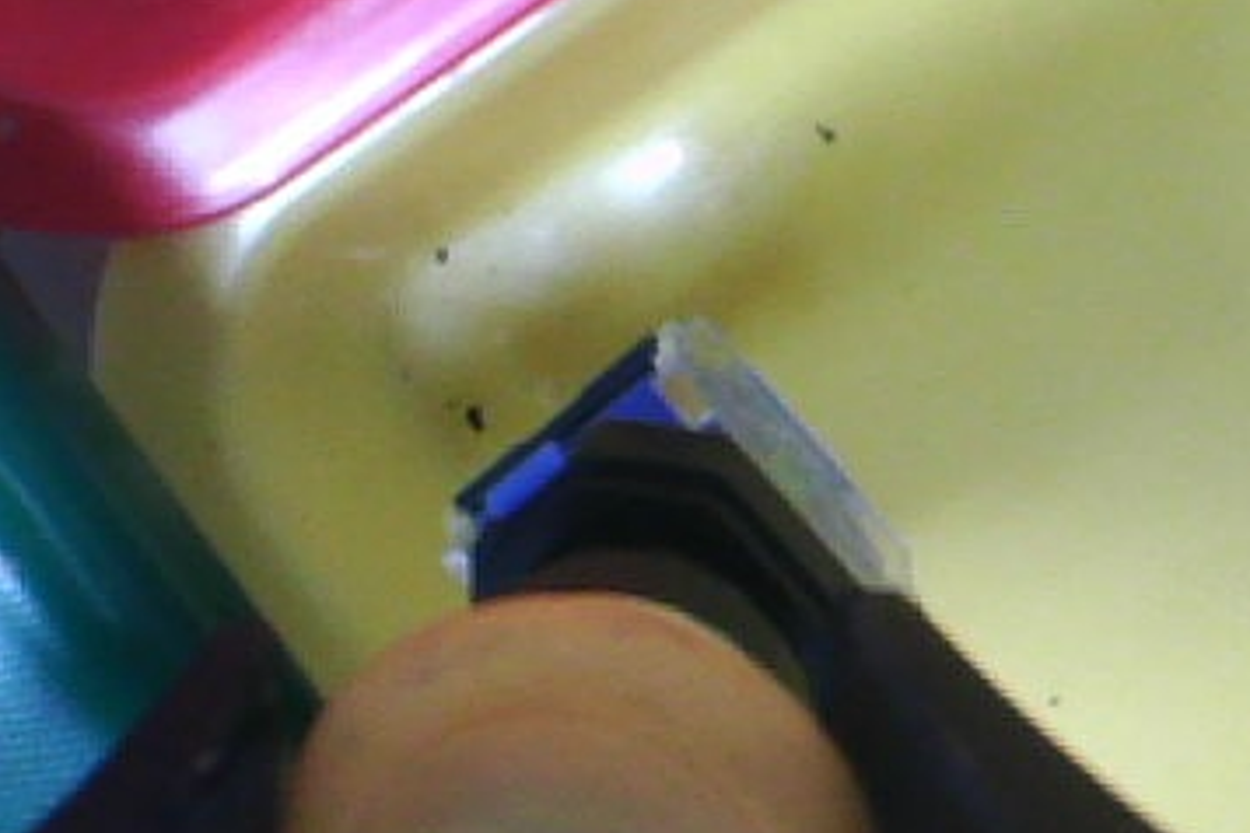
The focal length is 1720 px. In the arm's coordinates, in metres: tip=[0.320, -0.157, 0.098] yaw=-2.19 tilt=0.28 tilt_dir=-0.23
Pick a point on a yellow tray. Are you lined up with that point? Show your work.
Yellow tray: at (1157, 113)
Where the gripper would land: (587, 747)
Error right in the image ≈ 0.055 m
Error up in the image ≈ 0.040 m
Image right, in the arm's axes = (cos(yaw), sin(yaw)) = (cos(-2.19), sin(-2.19)) = (-0.580, -0.814)
Image up, in the arm's axes = (-sin(yaw), cos(yaw)) = (0.814, -0.580)
Move = error right × image right + error up × image up = 0.055 × (-0.580, -0.814) + 0.040 × (0.814, -0.580) = (0.001, -0.068) m
New position = tip + move = (0.320, -0.157) + (0.001, -0.068) = (0.321, -0.225) m
Length of the move = √(0.001² + (-0.068)²) = 0.068 m
Lined up (within 0.02 m)? 0.068 ≥ 0.02, so no
